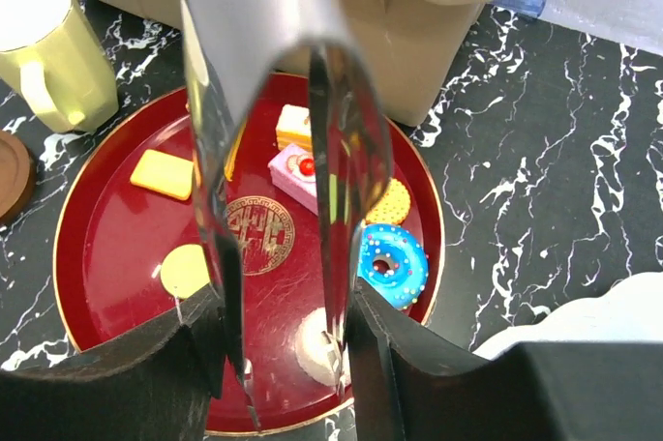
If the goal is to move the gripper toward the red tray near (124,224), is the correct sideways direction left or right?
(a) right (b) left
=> b
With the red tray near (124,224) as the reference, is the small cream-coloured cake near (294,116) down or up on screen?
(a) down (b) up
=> b
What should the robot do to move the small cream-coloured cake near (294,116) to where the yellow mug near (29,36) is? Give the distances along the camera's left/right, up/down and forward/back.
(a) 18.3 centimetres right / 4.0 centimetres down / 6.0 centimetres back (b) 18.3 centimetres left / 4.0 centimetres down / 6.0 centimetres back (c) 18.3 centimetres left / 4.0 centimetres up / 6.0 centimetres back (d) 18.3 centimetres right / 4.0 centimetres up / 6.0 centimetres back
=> c
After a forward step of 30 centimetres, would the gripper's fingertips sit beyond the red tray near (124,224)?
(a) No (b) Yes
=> b
